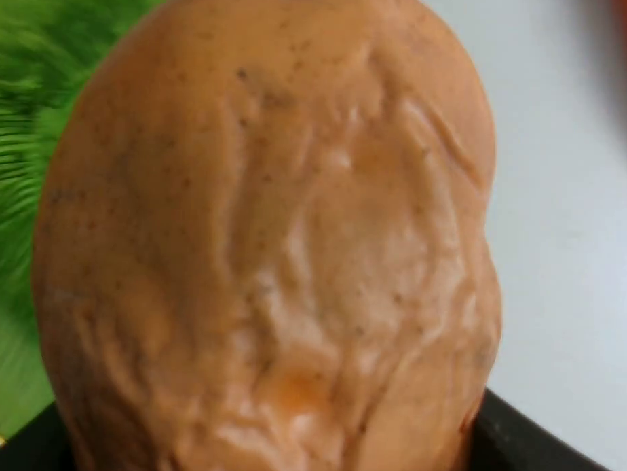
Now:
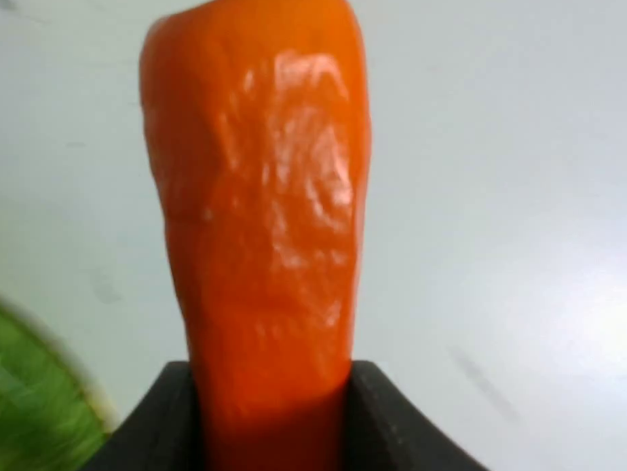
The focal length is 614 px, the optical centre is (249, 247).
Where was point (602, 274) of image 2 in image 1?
out of view
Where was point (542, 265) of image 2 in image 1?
out of view
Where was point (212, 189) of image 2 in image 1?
moved
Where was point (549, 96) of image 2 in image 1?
out of view
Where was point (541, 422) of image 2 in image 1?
out of view
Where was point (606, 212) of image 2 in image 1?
out of view
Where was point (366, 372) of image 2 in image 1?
on the gripper
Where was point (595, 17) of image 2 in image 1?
out of view
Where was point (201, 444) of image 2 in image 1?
on the gripper
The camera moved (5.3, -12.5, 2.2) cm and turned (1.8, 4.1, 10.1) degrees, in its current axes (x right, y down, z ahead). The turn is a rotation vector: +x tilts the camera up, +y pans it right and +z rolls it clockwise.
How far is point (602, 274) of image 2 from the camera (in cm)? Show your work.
Same point in image 1: out of view, so can't triangulate
Depth ≈ 26.6 cm
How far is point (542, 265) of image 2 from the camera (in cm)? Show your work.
Same point in image 1: out of view, so can't triangulate
Depth ≈ 26.7 cm
